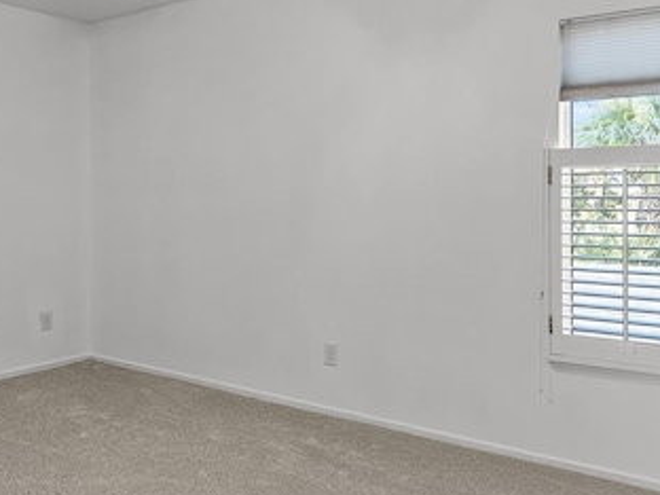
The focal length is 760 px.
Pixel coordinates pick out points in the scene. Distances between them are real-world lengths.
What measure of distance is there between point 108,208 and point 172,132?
814 mm

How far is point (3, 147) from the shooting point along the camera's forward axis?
481 cm

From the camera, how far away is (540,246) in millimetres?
3480

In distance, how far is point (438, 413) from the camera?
383 centimetres

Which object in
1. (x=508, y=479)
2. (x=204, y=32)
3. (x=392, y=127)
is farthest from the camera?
(x=204, y=32)

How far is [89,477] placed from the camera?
326 cm

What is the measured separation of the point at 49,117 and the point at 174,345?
1771 mm

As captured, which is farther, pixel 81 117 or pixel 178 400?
pixel 81 117

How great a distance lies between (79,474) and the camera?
10.8 feet

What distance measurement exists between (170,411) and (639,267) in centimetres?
249

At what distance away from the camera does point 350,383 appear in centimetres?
415

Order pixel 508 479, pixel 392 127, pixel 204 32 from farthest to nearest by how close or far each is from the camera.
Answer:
pixel 204 32, pixel 392 127, pixel 508 479

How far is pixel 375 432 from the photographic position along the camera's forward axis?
3916 millimetres

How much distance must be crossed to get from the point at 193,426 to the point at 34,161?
2.23m

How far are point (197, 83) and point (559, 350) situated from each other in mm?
2686

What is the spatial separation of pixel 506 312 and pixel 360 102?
4.35ft

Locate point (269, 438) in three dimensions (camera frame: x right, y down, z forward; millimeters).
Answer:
(-297, 925, 3777)

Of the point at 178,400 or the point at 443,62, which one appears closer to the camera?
the point at 443,62

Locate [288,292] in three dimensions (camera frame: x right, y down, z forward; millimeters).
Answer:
(-239, 254, 4373)

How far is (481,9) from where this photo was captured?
3.59m

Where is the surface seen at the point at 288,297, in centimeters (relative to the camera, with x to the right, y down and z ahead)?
(-24, 28, 437)

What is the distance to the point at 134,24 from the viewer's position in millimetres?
5023
